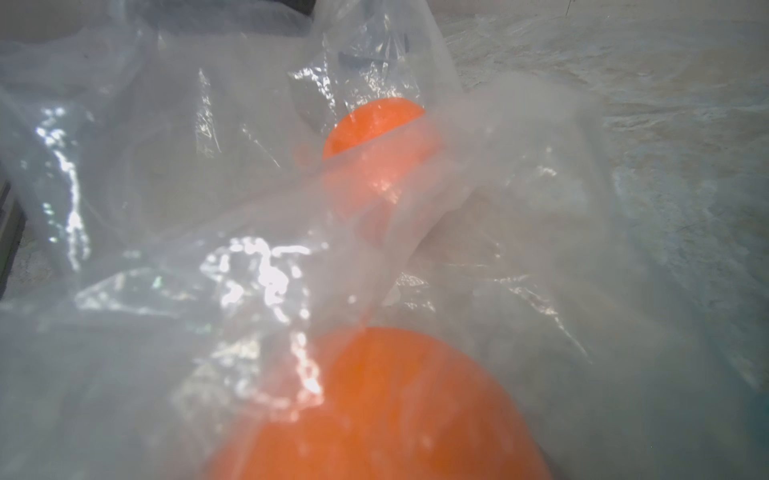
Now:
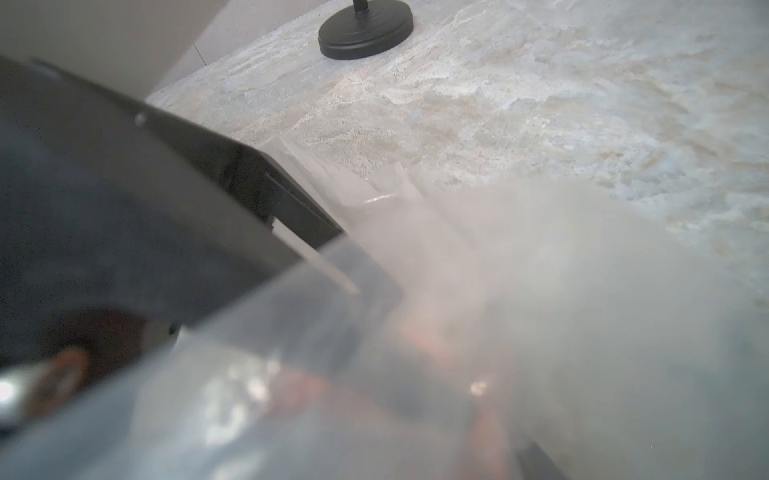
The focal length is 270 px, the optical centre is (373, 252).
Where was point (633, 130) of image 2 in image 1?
[555, 89]
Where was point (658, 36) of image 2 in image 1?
[580, 44]
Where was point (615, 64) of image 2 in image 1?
[549, 59]
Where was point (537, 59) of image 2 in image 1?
[498, 58]
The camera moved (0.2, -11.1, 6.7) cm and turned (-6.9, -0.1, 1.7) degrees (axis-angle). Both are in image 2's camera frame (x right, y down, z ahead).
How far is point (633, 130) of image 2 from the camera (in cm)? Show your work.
Match in image 1: (555, 89)
Lens distortion: small, but non-square pixels can throw off triangulation
Depth ≈ 18.0 cm
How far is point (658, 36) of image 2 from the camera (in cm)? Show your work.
Match in image 1: (580, 44)
Lens distortion: small, but non-square pixels can throw off triangulation
Depth ≈ 23.4 cm
